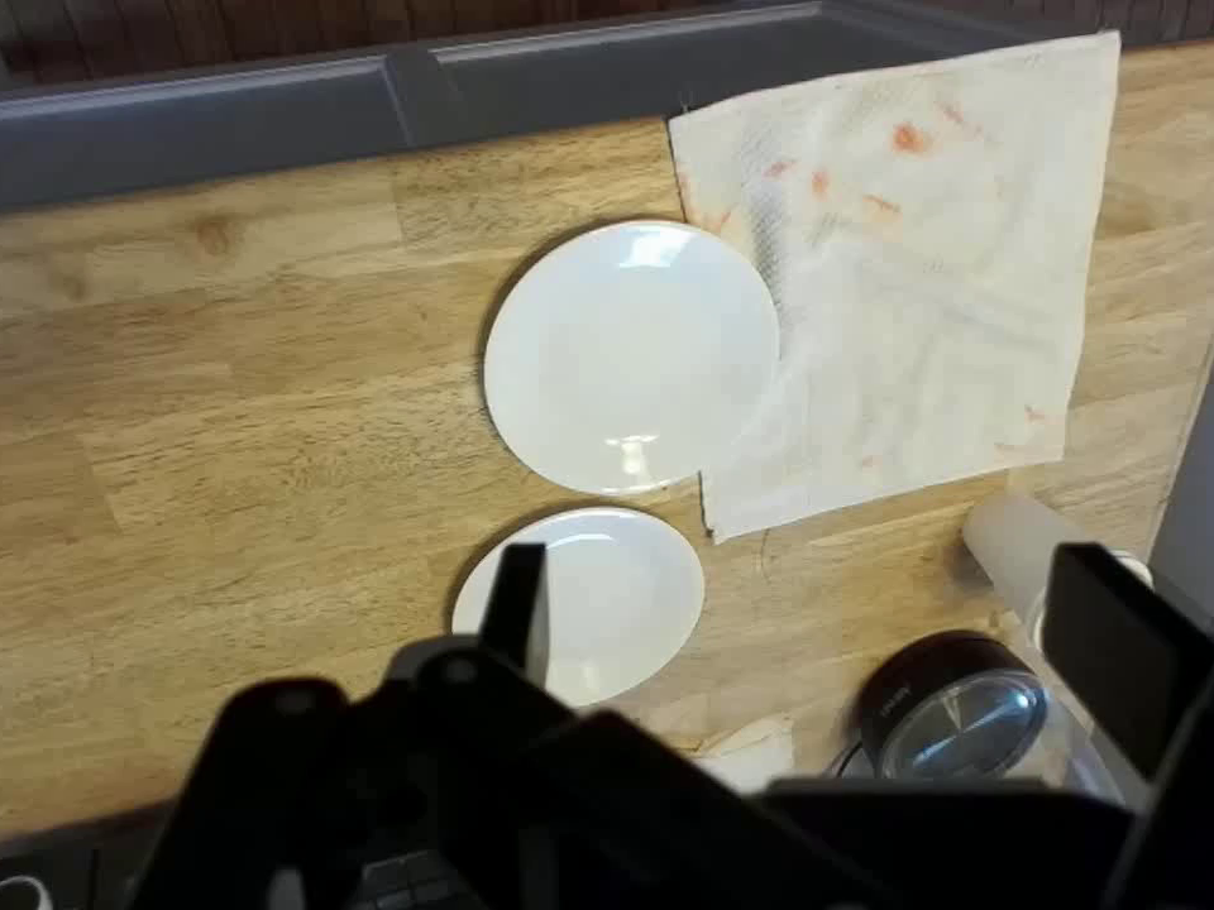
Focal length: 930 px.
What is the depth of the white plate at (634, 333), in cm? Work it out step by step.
Real size: about 16.9 cm
Opposite edges: (547, 478), (710, 234)
Size in the image = sqrt((710 - 547)^2 + (478 - 234)^2) = 293 px
Distance = focal length * real size / size in the image = 930 * 16.9 / 293 = 53.6 cm
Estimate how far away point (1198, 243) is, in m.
0.61
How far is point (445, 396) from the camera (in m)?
0.52
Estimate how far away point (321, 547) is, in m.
0.55
